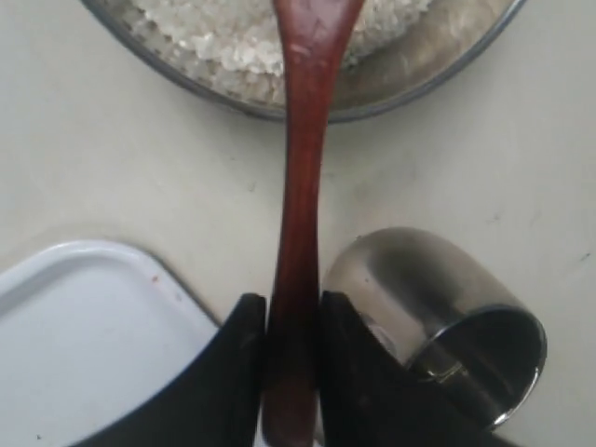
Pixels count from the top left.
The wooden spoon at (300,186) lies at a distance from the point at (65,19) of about 107 mm.
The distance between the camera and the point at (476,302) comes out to 160 mm.
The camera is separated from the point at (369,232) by 223 mm.
